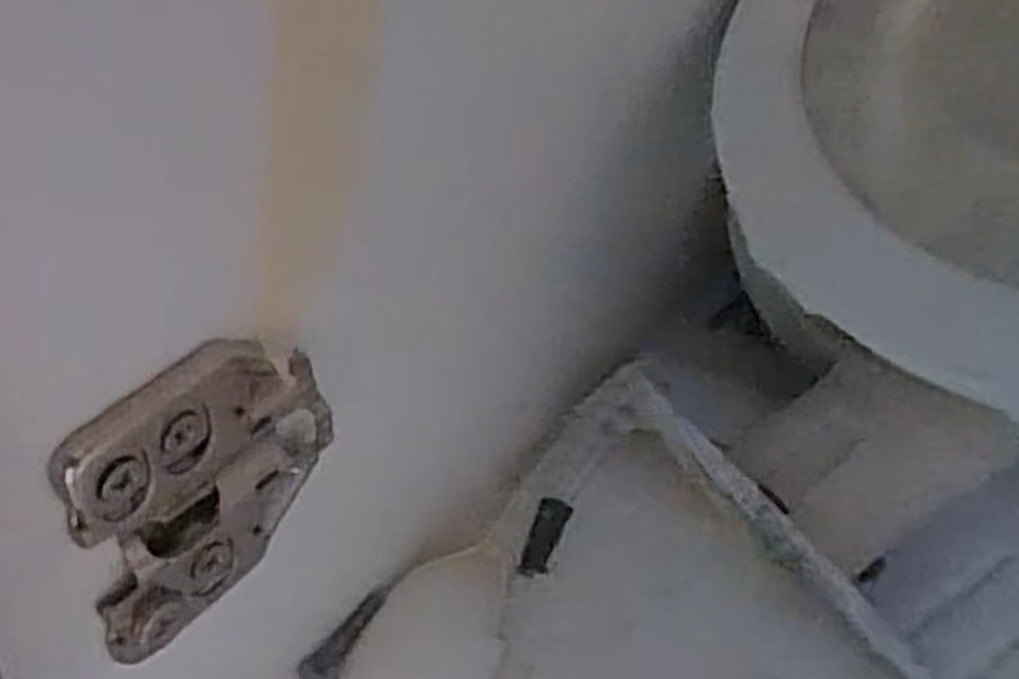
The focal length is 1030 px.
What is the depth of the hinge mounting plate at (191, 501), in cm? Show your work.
Edges: (70, 538), (312, 368)
Actual size ≈ 4.8 cm
Apparent size = √((312 - 70)² + (538 - 368)²) = 296 px
Distance = focal length × actual size / apparent size = 1030 × 4.8 / 296 = 16.7 cm
